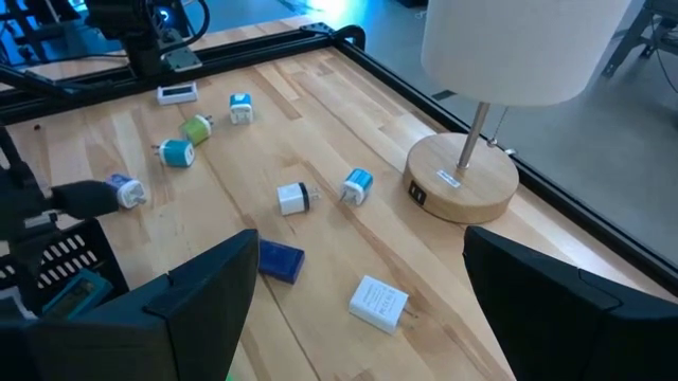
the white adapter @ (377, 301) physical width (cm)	4.5
